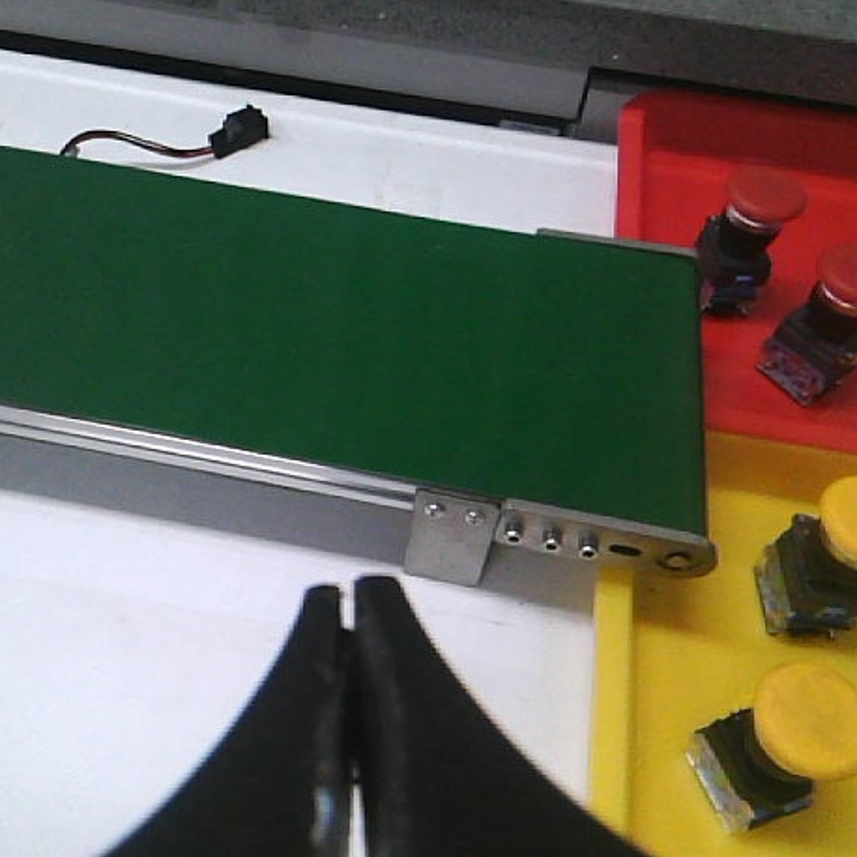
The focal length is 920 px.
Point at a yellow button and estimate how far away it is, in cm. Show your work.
Pixel: (813, 721)
Edges: (813, 665), (813, 779)
Apparent size = 779 - 665 = 114 px
Physical size ≈ 3.6 cm
Distance from the camera = focal length × physical size / apparent size = 920 × 3.6 / 114 = 29.1 cm
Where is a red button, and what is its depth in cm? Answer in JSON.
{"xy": [768, 197], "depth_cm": 44.6}
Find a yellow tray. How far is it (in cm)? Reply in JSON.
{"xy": [683, 648], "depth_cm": 39.1}
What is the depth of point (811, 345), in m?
0.44
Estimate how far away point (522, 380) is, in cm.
38.7
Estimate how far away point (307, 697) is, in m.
0.09
